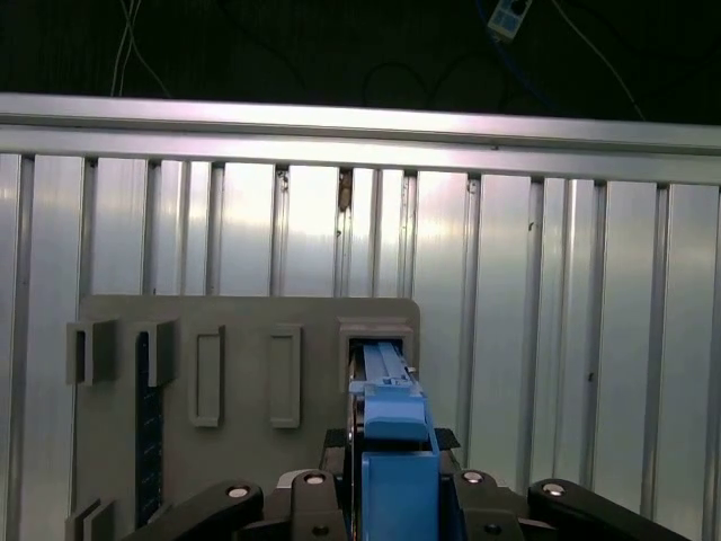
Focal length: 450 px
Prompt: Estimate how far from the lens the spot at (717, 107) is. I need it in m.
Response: Roughly 1.127 m from the viewpoint.

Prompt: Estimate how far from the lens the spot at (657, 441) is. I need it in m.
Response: Roughly 0.280 m from the viewpoint.

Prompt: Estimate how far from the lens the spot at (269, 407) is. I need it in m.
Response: Roughly 0.269 m from the viewpoint.

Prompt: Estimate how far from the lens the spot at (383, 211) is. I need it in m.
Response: Roughly 0.280 m from the viewpoint.

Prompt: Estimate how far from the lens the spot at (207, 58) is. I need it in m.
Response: Roughly 1.114 m from the viewpoint.

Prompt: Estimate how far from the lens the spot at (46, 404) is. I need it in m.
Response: Roughly 0.278 m from the viewpoint.

